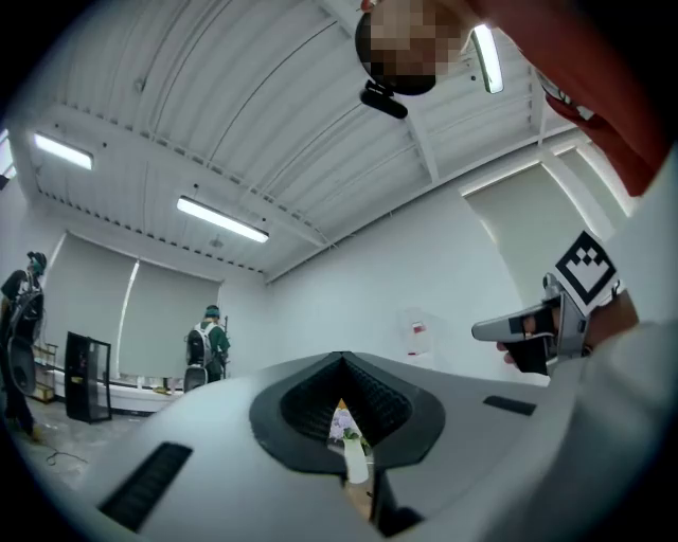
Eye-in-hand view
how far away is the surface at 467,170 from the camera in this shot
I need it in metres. 1.53
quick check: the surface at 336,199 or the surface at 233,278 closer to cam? surface at 336,199
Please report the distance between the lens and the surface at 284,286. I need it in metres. 3.39
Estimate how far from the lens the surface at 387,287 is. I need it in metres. 2.01
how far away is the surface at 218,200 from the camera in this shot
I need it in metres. 1.72
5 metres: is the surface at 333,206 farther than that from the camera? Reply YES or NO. NO
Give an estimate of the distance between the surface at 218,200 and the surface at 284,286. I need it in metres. 2.11
